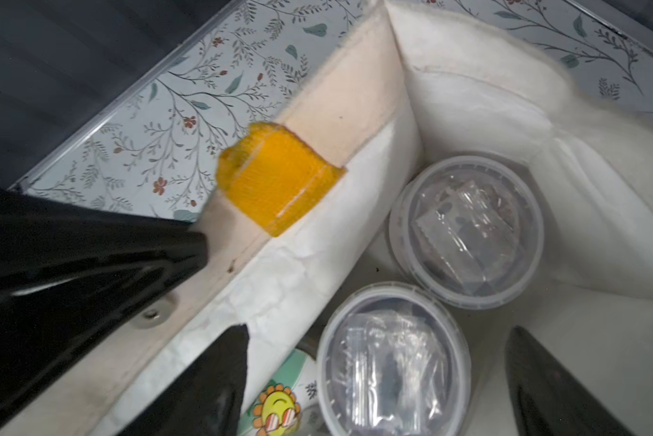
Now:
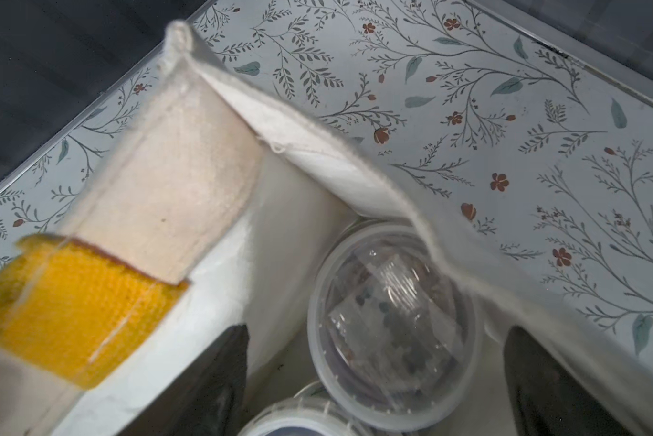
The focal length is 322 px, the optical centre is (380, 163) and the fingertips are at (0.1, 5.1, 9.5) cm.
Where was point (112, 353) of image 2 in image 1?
[293, 212]
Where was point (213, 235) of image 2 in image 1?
[370, 132]
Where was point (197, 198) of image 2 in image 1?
[368, 102]
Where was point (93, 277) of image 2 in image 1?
[290, 155]
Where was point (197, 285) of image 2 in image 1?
[350, 172]
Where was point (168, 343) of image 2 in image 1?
[327, 212]
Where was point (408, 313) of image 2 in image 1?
[480, 226]
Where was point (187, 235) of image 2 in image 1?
[354, 130]
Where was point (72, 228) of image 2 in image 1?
[283, 118]
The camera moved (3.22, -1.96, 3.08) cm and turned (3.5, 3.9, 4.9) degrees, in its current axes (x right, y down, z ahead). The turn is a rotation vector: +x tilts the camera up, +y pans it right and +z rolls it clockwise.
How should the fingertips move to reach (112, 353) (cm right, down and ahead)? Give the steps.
Same point in image 1: (293, 212)
Lens distortion: small
Without the rotation = (293, 212) rotated by (-3.5, -3.9, -4.9) degrees = (273, 242)
Shift in x = 273 - 112 = 161 px
Pixels from centre = 273 - 380 = -107 px
Depth = (focal length × move right - pixels from centre × move ahead) / shift = (322 × 3.22 - (-107) × 3.08) / 161 = (1036.84 - (-329.56)) / 161 = 1366.4 / 161 = 8.5 cm
Right of the camera ≈ -7.1 cm
Down from the camera ≈ 4.7 cm
Offset = (right, down, depth) - fingertips = (-7.1, 4.7, 8.5) - (0.1, 5.1, 9.5) = (-7.2, -0.4, -1.0) cm
Would closing now pinch that exact spot? no
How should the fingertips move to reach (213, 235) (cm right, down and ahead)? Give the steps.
Same point in image 1: (370, 132)
Lens distortion: small
Without the rotation = (370, 132) rotated by (-3.5, -3.9, -4.9) degrees = (346, 154)
Shift in x = 346 - 213 = 133 px
Pixels from centre = 346 - 380 = -34 px
Depth = (focal length × move right - pixels from centre × move ahead) / shift = (322 × 3.22 - (-34) × 3.08) / 133 = (1036.84 - (-104.72)) / 133 = 1141.56 / 133 = 8.6 cm
Right of the camera = (x - centre x) × depth / focal length = (213 - 380) × 8.6 / 322 = -4.5 cm
Down from the camera = (y - centre y) × depth / focal length = (235 - 163) × 8.6 / 322 = 1.9 cm
Offset = (right, down, depth) - fingertips = (-4.5, 1.9, 8.6) - (0.1, 5.1, 9.5) = (-4.6, -3.2, -0.9) cm
Would closing now pinch that exact spot? no
